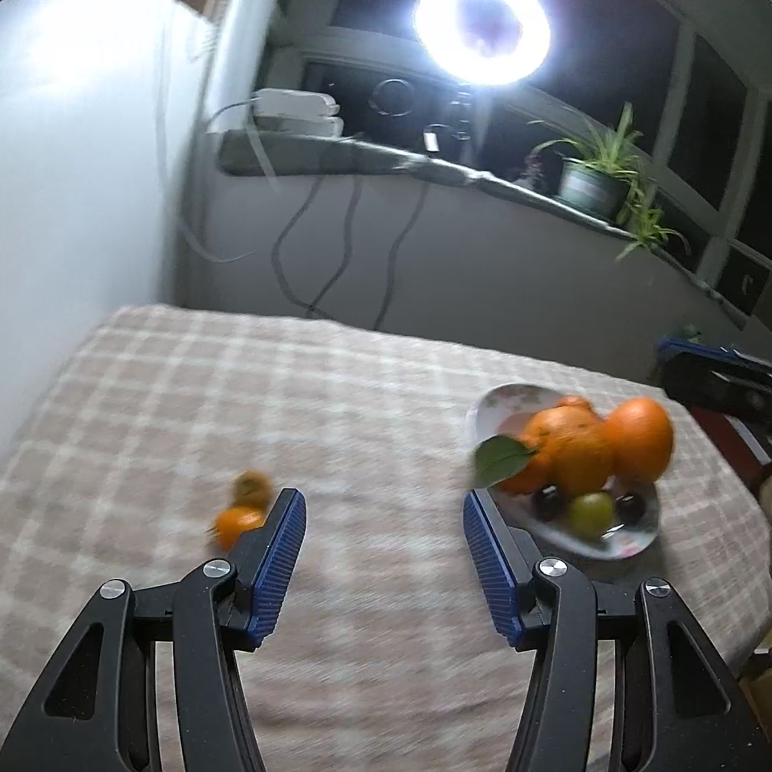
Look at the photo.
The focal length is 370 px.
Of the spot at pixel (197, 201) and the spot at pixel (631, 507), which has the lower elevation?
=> spot at pixel (631, 507)
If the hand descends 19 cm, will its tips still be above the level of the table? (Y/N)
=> N
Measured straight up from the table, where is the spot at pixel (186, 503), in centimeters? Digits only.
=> 0.0
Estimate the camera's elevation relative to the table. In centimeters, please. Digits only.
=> 18.7
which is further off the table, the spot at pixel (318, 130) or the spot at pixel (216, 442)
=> spot at pixel (318, 130)
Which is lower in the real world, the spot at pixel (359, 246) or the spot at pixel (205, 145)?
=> spot at pixel (359, 246)
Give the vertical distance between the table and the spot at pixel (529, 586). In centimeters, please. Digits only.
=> 11.9
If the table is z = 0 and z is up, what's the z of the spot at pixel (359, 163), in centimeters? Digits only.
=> 16.2
